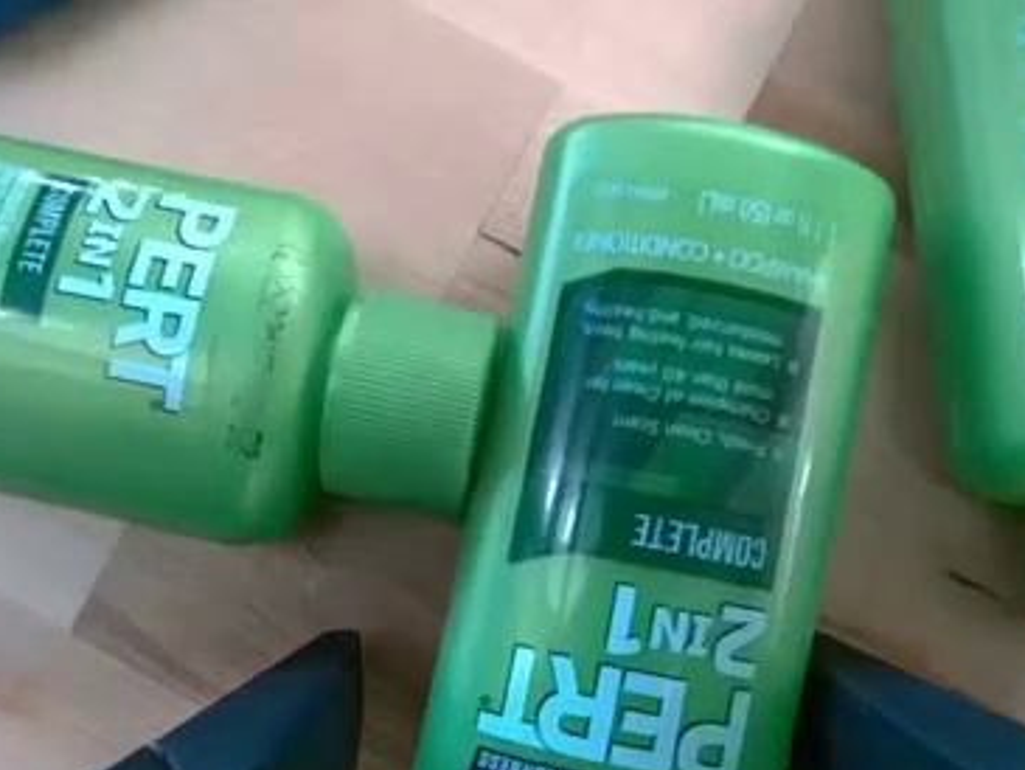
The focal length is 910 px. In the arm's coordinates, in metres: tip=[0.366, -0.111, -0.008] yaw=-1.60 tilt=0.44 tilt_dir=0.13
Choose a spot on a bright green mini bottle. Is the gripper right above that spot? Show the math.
Bright green mini bottle: at (655, 504)
Spot straight below the gripper: (583, 655)
Offset right in the image: about 0.007 m
Offset up in the image: about 0.016 m
Image right, in the arm's axes = (cos(yaw), sin(yaw)) = (cos(-1.60), sin(-1.60)) = (-0.029, -1.000)
Image up, in the arm's axes = (-sin(yaw), cos(yaw)) = (1.000, -0.029)
Move = offset right * image right + offset up * image up = 0.007 * (-0.029, -1.000) + 0.016 * (1.000, -0.029) = (0.016, -0.007) m
Goal = tip + move = (0.366, -0.111) + (0.016, -0.007) = (0.382, -0.118) m
Length of the move = sqrt(0.016^2 + (-0.007)^2) = 0.017 m
Lined up (within 0.02 m)? 0.017 < 0.02, so yes
